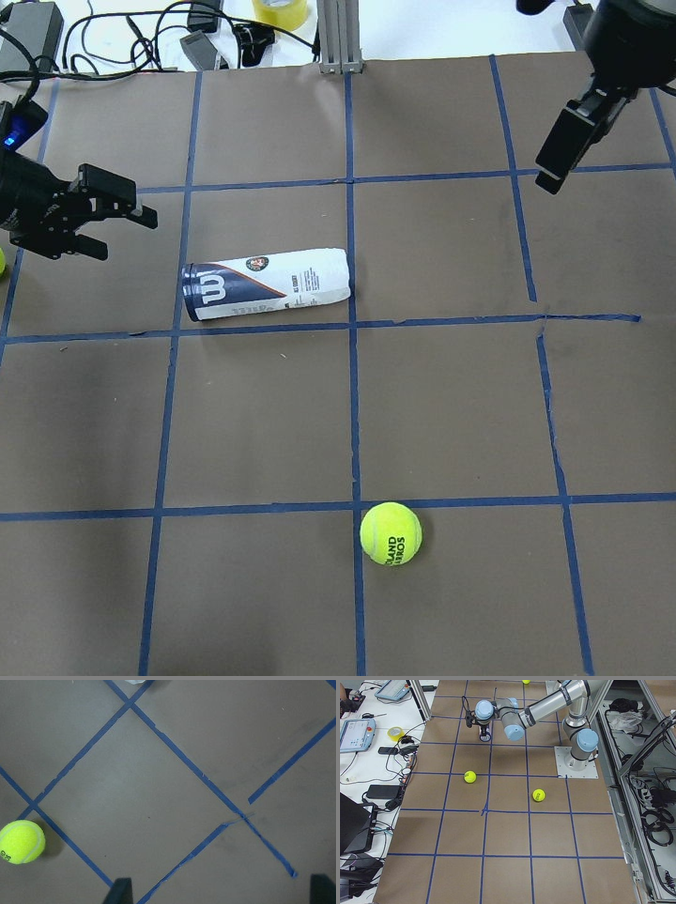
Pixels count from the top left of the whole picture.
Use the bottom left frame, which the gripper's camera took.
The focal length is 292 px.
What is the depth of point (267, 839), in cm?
46.0
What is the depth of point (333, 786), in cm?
44.5
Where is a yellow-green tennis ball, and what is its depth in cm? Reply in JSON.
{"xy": [20, 842], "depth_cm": 44.2}
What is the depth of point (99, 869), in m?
0.490
